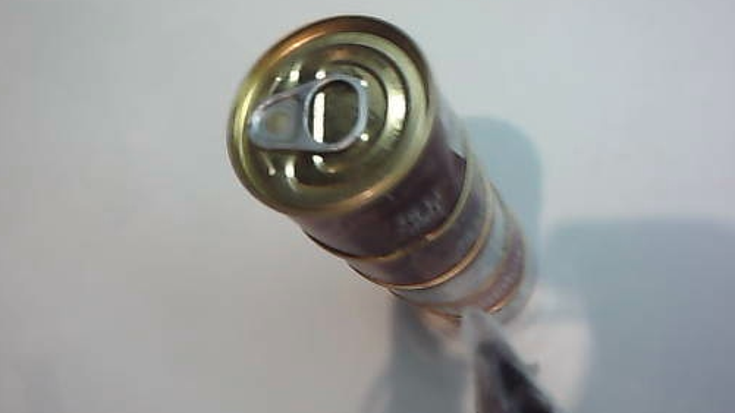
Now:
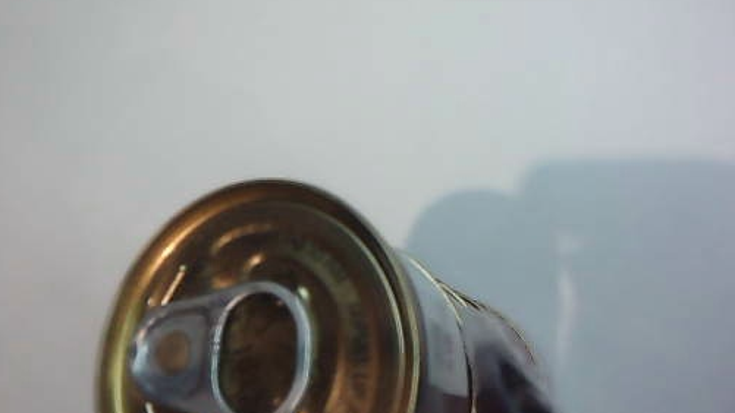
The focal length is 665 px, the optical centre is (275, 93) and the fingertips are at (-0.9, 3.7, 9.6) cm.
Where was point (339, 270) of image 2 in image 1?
[385, 64]
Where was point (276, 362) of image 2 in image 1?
[345, 116]
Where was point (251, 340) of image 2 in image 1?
[328, 107]
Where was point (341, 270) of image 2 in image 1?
[386, 64]
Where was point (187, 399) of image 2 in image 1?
[288, 142]
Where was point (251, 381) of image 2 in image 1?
[329, 128]
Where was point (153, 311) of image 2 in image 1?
[261, 102]
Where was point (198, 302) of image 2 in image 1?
[292, 92]
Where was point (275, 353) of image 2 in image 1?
[344, 112]
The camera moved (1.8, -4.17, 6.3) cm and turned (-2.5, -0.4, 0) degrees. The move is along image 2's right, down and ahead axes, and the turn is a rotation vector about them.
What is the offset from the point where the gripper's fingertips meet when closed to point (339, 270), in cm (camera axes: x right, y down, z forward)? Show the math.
In image 1: (385, 64)
Lens distortion: small
Corrected for the turn = (385, 64) rotated by (2.5, 0.4, 0) degrees = (390, 35)
Shift in y = 35 - 270 = -235 px
Pixels from centre = 35 - 93 = -58 px
Depth = (focal length * move down - pixels from centre * move ahead) / shift = (665 * (-4.17) - (-58) * 6.3) / (-235) = (-2773.05 - (-365.4)) / (-235) = -2407.65 / (-235) = 10.2 cm
Right of the camera = (x - centre x) * depth / focal length = (339 - 275) * 10.2 / 665 = 1.0 cm
Down from the camera = (y - centre y) * depth / focal length = (270 - 93) * 10.2 / 665 = 2.7 cm
From the fingertips = (right, down, depth) - fingertips = (1.0, 2.7, 10.2) - (-0.9, 3.7, 9.6) = (1.9, -1.0, 0.6) cm
Between the fingers? maybe
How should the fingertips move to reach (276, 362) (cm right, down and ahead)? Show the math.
In image 1: (345, 116)
Lens distortion: small
Corrected for the turn = (345, 116) rotated by (2.5, 0.4, 0) degrees = (350, 87)
Shift in y = 87 - 362 = -275 px
Pixels from centre = 87 - 93 = -6 px
Depth = (focal length * move down - pixels from centre * move ahead) / shift = (665 * (-4.17) - (-6) * 6.3) / (-275) = (-2773.05 - (-37.8)) / (-275) = -2735.25 / (-275) = 9.9 cm
Right of the camera = (x - centre x) * depth / focal length = (276 - 275) * 9.9 / 665 = 0.0 cm
Down from the camera = (y - centre y) * depth / focal length = (362 - 93) * 9.9 / 665 = 4.0 cm
From the fingertips = (right, down, depth) - fingertips = (0.0, 4.0, 9.9) - (-0.9, 3.7, 9.6) = (0.9, 0.3, 0.3) cm
Between the fingers? yes
